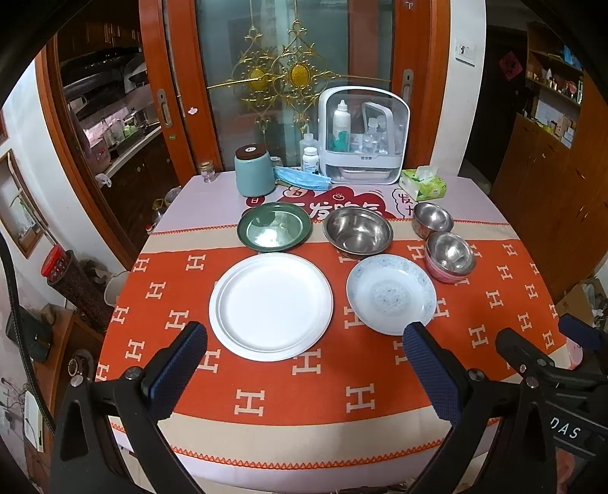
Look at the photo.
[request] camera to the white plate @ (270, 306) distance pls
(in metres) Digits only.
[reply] 0.423
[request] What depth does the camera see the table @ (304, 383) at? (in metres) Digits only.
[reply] 0.330
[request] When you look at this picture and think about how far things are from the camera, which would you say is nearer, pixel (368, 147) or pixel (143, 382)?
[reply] pixel (143, 382)
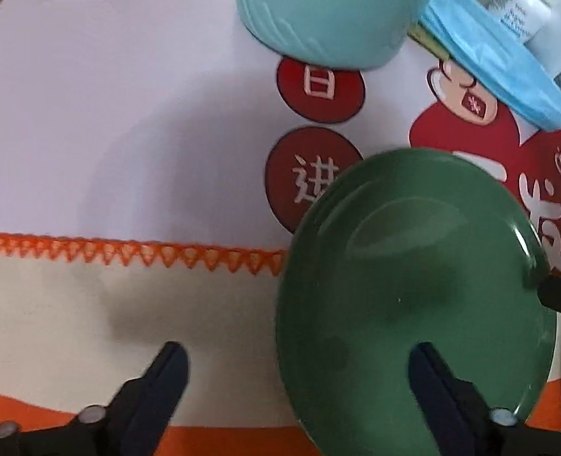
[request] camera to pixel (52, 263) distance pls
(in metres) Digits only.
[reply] 0.136
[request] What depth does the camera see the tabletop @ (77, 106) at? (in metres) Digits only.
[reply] 0.159
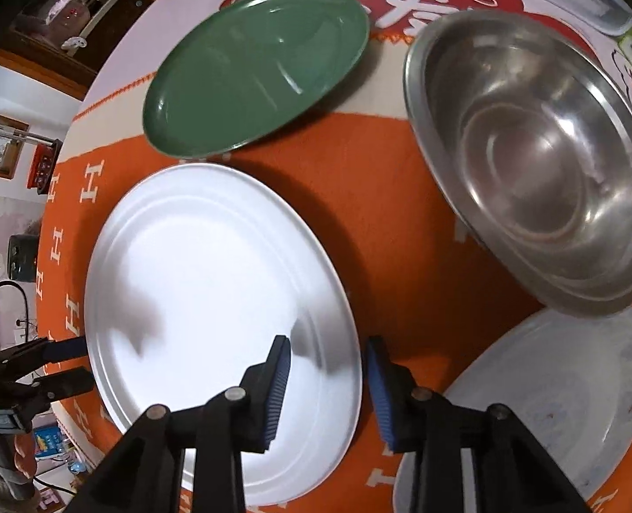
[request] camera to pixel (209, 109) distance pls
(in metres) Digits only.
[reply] 0.158
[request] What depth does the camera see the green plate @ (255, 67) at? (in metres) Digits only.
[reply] 0.153
